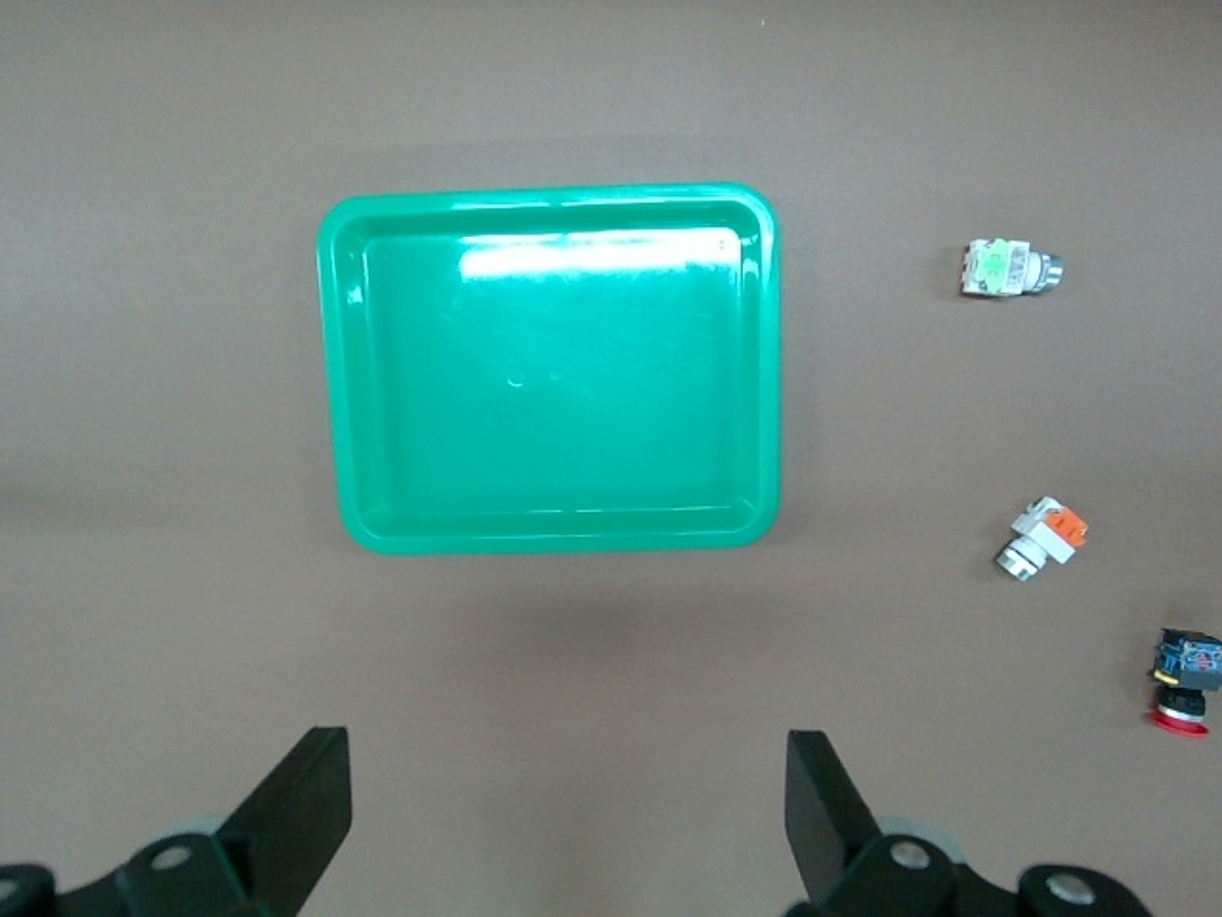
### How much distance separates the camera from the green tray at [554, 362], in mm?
Approximately 567 millimetres.

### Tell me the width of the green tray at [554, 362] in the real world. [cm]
My estimate is 33 centimetres.

